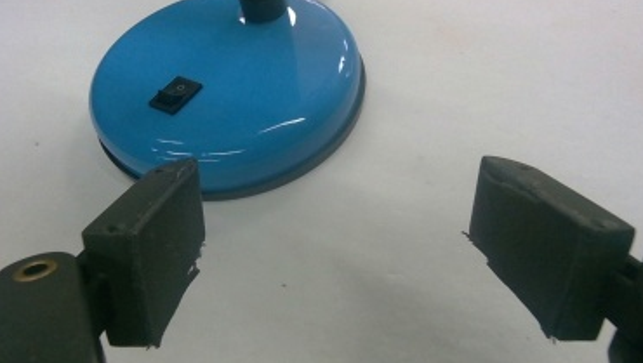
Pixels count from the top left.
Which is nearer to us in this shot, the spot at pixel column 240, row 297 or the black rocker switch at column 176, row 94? the spot at pixel column 240, row 297
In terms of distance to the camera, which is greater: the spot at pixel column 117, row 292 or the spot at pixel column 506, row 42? the spot at pixel column 506, row 42
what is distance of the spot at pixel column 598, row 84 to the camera 0.194 m
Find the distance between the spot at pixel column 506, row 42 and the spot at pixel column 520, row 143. 0.075 m
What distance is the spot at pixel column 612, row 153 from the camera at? 0.170 m
